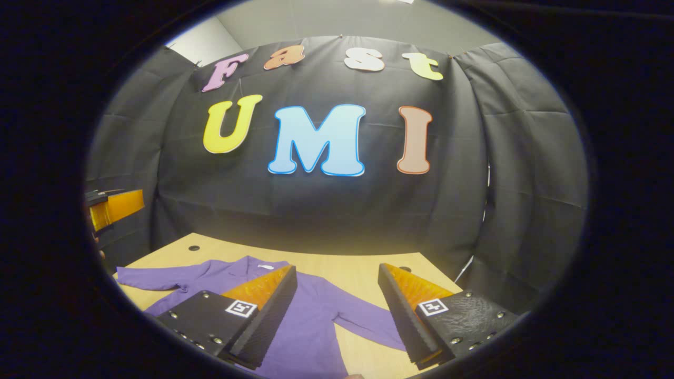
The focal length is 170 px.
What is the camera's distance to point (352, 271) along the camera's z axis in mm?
494

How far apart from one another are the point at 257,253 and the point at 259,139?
19.74 inches

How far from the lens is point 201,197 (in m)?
0.59

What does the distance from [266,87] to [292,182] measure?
0.52 metres

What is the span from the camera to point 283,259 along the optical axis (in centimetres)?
54.3

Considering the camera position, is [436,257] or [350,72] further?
[436,257]

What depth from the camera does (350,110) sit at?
54.2 centimetres

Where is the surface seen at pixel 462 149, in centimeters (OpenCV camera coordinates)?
(52.3, -21.1, 55.2)

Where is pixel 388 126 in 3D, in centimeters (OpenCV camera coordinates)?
(18.3, -27.8, 55.4)

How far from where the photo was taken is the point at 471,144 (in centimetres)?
54.3

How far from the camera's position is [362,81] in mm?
540

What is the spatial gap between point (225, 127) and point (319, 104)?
44.1cm

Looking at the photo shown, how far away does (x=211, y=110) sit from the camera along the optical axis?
1.820 ft

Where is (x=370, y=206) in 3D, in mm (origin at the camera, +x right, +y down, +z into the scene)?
(118, 50, 599)

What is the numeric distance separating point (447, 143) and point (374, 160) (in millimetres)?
342

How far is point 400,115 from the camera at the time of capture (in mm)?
551

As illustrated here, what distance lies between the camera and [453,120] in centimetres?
54.6

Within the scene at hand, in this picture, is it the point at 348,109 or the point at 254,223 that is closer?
the point at 348,109

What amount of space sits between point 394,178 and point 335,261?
399mm

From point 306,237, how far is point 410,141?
0.57 m
